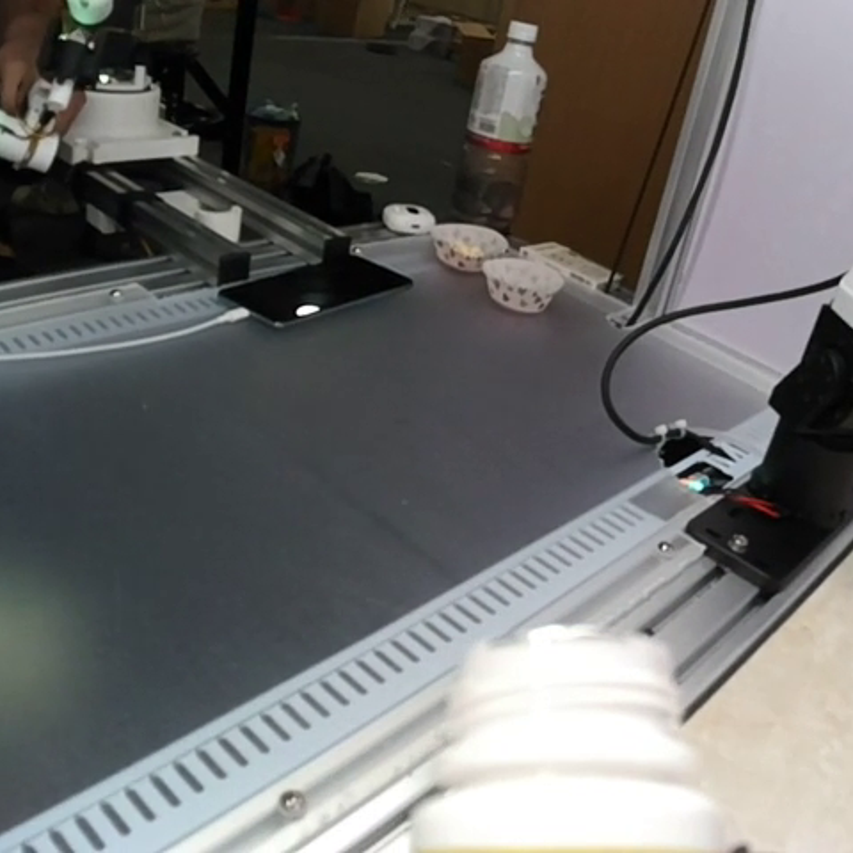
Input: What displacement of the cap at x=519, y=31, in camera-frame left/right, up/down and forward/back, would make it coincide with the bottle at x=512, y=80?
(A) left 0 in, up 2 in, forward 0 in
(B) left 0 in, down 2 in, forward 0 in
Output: (B)
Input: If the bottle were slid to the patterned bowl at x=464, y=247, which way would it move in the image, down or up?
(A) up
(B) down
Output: (B)
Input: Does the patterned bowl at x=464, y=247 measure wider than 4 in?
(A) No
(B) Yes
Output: (A)
